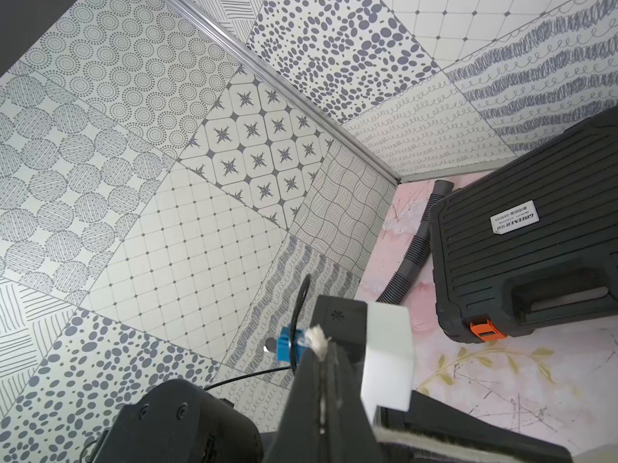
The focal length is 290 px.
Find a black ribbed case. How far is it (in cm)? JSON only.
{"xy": [570, 225], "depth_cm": 41.3}
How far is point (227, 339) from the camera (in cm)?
74.1
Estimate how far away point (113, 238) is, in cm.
64.3
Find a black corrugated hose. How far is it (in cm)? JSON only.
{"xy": [414, 256], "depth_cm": 68.6}
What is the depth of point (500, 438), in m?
0.146
